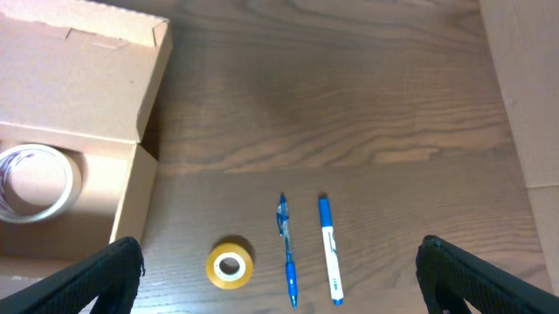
Query: Rejecting the object shown higher in the frame, which of the pen at [282, 216] or the white roll at [30, 151] would be chosen?
Result: the pen
Query: To slide the white roll at [30, 151] until it touches the pen at [282, 216], which way, left or right, must the white roll at [30, 151] be pushed as seen in the image?
Result: right
Query: To stop the white roll at [30, 151] from being pushed sideways into the pen at [282, 216], which side of the white roll at [30, 151] should a stopper go on, left or right, as the camera sees it?
Result: right
